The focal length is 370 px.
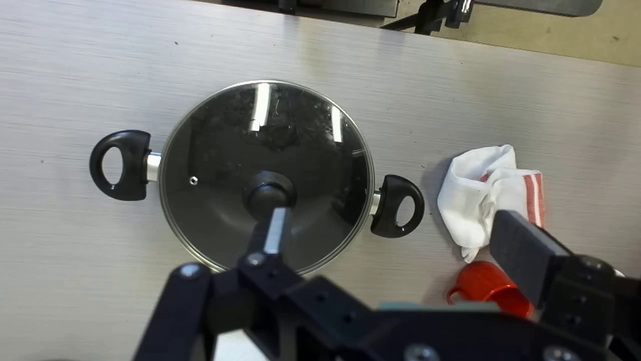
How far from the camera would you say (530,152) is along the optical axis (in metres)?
0.576

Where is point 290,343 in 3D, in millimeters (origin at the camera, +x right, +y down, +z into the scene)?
(-8, 44, 99)

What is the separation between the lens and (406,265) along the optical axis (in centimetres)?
61.8

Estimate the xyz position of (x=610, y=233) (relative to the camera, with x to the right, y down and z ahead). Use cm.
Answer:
(50.5, 9.1, 64.3)

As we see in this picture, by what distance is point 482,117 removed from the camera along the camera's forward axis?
551 mm

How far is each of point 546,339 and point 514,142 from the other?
1.841ft

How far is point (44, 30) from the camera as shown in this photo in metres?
0.453

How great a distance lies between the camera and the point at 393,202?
441 mm

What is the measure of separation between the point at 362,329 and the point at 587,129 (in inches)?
25.51

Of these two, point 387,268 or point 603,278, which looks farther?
point 387,268

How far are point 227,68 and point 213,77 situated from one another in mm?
23

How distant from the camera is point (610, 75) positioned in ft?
1.801

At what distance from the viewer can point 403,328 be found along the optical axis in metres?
0.083

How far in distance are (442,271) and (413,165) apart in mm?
202

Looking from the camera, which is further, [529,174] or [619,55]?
[619,55]

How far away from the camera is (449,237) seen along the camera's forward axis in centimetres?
60.9

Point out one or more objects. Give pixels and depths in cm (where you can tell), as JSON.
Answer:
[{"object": "glass lid", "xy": [268, 155]}, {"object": "striped towel", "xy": [475, 200], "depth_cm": 53.8}, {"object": "red mug", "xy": [477, 283], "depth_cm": 57.3}]

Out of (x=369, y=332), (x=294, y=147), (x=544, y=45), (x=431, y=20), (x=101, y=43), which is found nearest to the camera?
(x=369, y=332)
